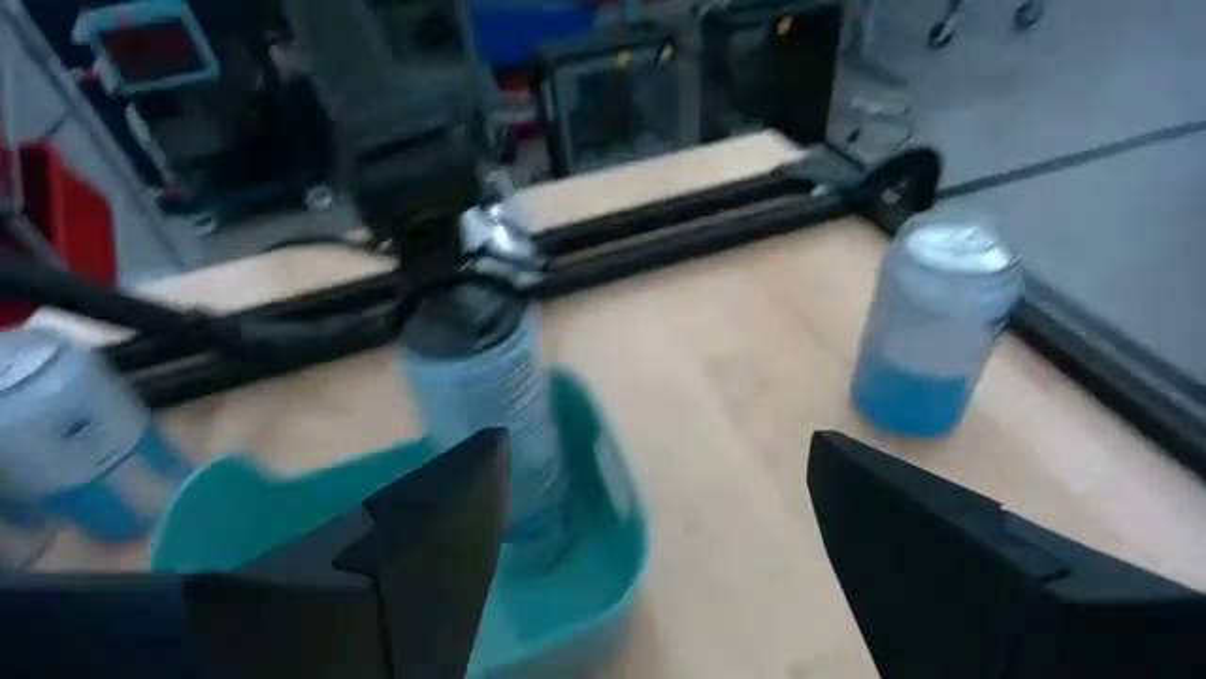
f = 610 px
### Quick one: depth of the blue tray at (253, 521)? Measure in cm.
31.3 cm

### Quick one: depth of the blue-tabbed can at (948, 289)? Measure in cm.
28.9 cm

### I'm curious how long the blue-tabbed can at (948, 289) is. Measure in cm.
12.6 cm

